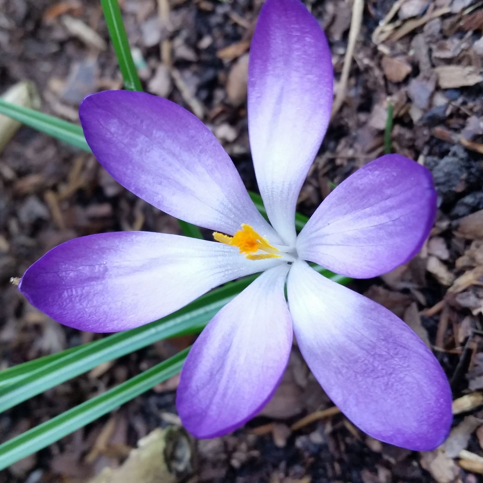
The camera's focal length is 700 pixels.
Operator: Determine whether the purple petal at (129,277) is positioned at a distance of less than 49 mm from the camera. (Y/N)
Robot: N
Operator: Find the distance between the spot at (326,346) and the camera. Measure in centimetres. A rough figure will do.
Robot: I'd say 9 cm.
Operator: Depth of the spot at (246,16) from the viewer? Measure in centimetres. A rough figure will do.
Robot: The depth is 14 cm.
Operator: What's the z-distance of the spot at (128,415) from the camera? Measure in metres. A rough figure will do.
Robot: The depth is 0.14 m.
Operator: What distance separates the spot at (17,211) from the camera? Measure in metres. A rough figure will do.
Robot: 0.16 m.
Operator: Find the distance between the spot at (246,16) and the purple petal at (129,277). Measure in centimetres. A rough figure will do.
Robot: About 7 cm, straight-line.
